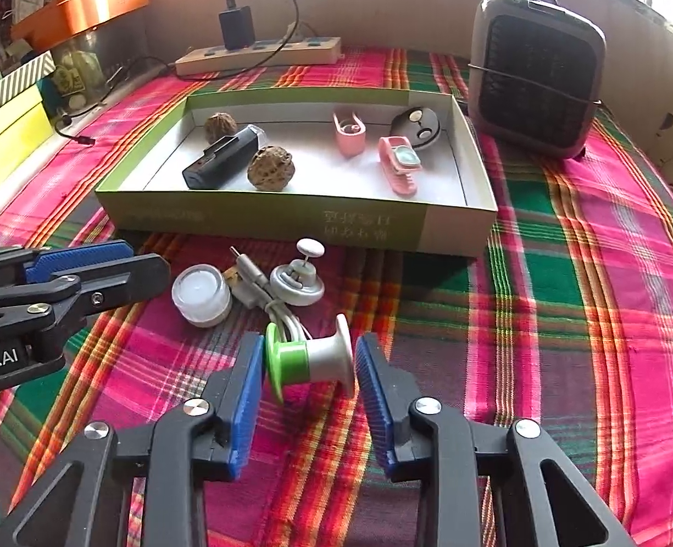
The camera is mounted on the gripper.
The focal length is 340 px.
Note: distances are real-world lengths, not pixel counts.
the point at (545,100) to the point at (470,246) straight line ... 160 mm
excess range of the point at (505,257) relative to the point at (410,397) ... 96 mm
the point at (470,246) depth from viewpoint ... 173 mm
